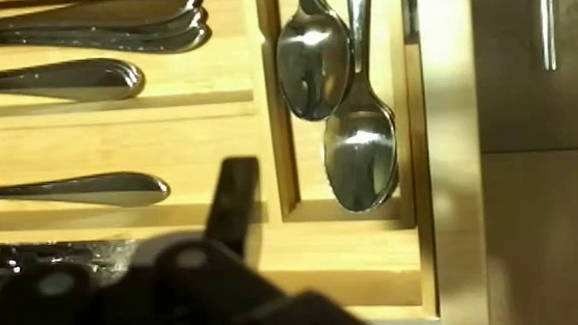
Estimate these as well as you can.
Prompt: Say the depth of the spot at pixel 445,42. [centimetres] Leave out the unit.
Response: 26.3

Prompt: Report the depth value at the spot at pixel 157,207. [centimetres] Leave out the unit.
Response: 39.9

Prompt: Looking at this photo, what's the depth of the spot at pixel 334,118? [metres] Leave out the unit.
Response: 0.348

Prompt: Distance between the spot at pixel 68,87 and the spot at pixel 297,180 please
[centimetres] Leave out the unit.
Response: 12.4

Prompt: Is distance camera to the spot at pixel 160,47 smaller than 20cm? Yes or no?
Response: no

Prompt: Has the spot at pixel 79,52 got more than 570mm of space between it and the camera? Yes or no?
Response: no

